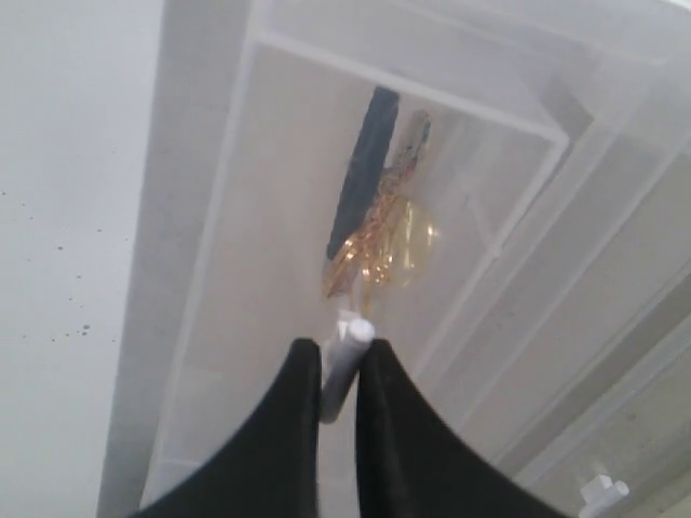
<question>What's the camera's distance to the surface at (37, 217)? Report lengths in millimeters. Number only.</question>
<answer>467</answer>
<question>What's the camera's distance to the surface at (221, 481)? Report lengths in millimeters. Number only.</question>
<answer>66</answer>
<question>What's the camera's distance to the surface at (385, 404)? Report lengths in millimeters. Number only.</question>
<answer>87</answer>
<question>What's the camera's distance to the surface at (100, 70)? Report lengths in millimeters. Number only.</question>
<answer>393</answer>
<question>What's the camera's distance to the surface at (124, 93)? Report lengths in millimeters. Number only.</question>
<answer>404</answer>
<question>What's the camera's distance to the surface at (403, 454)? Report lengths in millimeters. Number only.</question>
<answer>73</answer>
